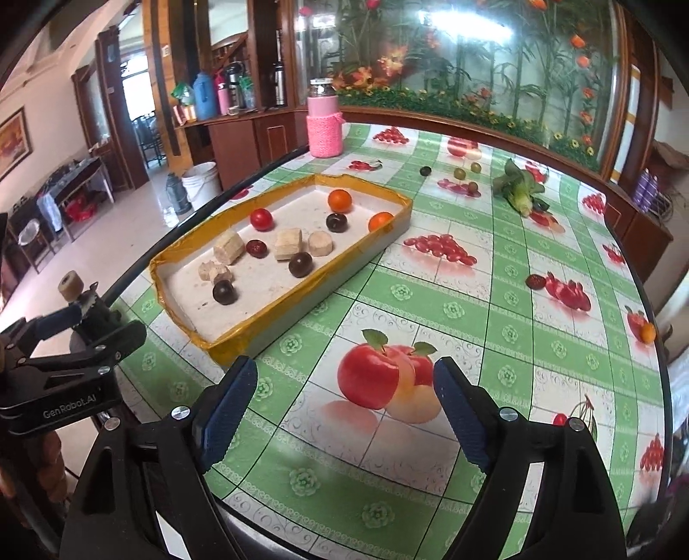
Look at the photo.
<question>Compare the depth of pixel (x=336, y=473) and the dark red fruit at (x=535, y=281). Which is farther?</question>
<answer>The dark red fruit at (x=535, y=281).</answer>
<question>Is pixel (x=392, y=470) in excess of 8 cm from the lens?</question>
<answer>Yes.</answer>
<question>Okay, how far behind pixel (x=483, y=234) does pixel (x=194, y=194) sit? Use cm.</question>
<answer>132.7 cm.</answer>
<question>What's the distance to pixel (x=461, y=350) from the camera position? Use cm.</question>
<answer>21.9 cm.</answer>
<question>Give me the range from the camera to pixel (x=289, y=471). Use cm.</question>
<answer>15.5 cm.</answer>
